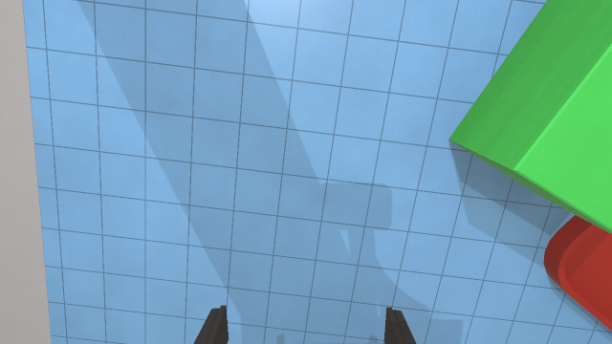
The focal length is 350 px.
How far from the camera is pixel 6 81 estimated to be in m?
1.00

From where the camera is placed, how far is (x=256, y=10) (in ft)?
0.59

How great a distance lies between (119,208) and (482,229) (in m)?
0.21

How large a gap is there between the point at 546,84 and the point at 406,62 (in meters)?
0.07

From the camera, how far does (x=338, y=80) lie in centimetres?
18.8

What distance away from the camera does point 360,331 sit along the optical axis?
0.23 meters

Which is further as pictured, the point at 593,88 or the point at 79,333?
the point at 79,333

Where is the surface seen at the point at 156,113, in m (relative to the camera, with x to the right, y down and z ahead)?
(-0.082, -0.032, 0.195)

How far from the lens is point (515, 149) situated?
0.449 feet

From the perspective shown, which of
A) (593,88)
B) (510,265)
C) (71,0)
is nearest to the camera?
(593,88)

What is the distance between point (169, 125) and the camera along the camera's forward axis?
196mm

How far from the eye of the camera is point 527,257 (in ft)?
0.70

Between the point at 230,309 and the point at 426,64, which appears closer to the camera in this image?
the point at 426,64

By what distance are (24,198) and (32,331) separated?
0.49 meters

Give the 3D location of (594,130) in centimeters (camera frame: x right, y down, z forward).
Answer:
(10.3, -1.5, 12.7)

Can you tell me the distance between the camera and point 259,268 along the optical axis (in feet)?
0.72

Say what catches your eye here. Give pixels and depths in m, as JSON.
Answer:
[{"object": "box", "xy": [553, 110], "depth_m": 0.129}]

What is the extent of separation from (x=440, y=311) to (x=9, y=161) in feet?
4.24
